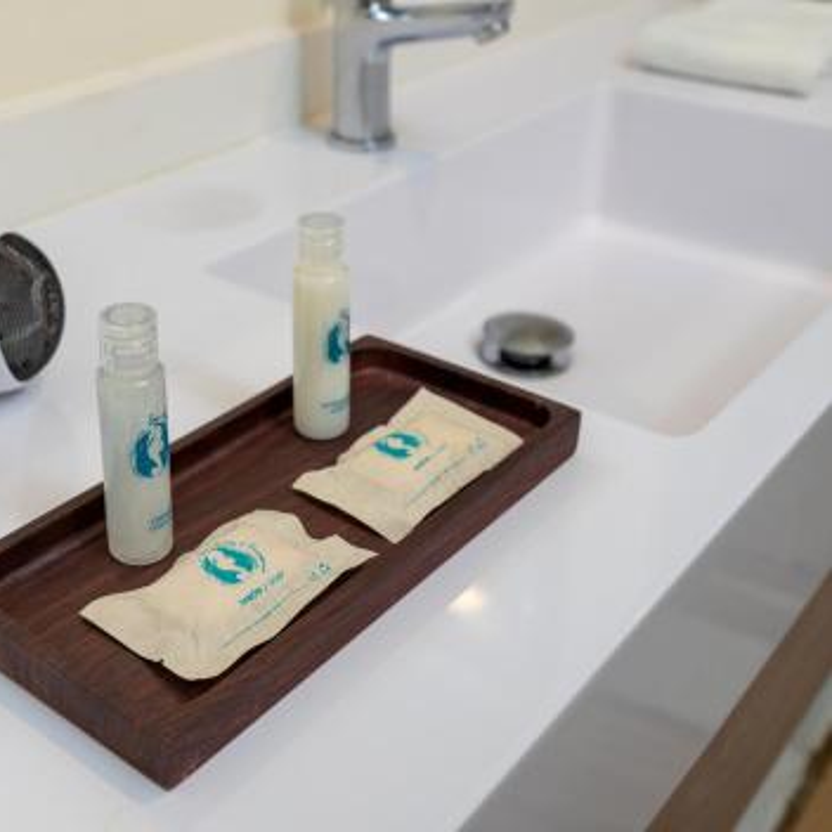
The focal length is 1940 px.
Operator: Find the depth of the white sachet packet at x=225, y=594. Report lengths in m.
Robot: 0.665 m.
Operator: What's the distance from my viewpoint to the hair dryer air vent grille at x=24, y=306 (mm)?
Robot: 799 mm.
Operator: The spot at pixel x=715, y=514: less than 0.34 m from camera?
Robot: No.
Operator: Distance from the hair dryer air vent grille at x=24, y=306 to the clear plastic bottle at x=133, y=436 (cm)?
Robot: 13.7 cm.
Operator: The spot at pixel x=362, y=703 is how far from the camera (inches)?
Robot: 25.7 in.
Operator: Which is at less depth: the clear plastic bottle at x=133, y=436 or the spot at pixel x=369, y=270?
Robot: The clear plastic bottle at x=133, y=436.
